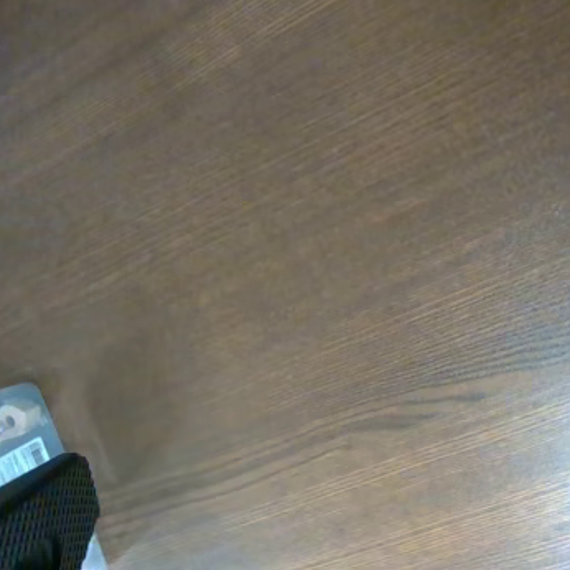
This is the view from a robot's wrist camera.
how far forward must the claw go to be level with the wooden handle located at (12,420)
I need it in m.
approx. 0.222 m

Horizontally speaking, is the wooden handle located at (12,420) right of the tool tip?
no

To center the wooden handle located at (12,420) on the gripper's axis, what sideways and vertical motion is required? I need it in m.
0.231 m left; 0.168 m down

